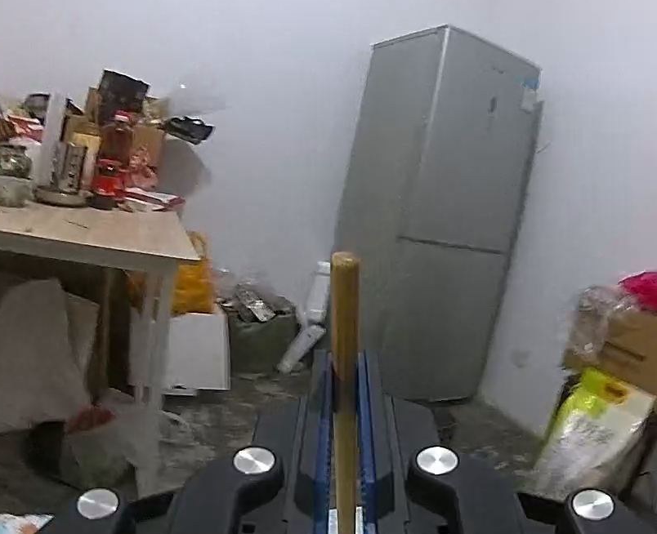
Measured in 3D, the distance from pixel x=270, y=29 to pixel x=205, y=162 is 71 centimetres.
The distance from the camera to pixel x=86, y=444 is 118 centimetres.
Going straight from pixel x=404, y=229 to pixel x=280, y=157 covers 74 centimetres.
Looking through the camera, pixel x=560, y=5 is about 210 centimetres away.
